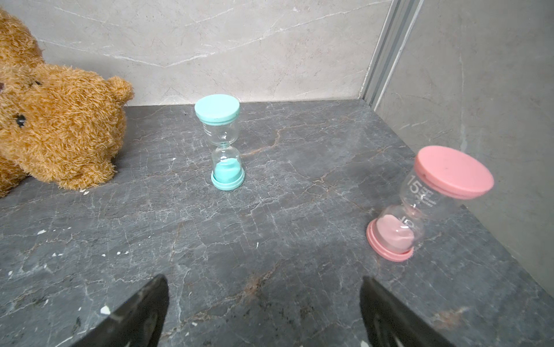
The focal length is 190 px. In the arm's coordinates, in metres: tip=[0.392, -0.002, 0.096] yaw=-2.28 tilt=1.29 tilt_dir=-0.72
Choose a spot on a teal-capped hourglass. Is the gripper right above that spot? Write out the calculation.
Teal-capped hourglass: at (218, 107)
Where the gripper would land: (264, 327)
Offset right in the image ~ -0.050 m
Offset up in the image ~ 0.144 m
Image right, in the arm's axes = (cos(yaw), sin(yaw)) = (cos(-2.28), sin(-2.28)) = (-0.651, -0.759)
Image up, in the arm's axes = (-sin(yaw), cos(yaw)) = (0.759, -0.651)
Move = offset right * image right + offset up * image up = -0.050 * (-0.651, -0.759) + 0.144 * (0.759, -0.651) = (0.142, -0.056) m
Goal = tip + move = (0.392, -0.002) + (0.142, -0.056) = (0.534, -0.058) m
Distance to move = sqrt(0.142**2 + (-0.056)**2) = 0.153 m
Lined up (within 0.02 m)? 0.153 >= 0.02, so no
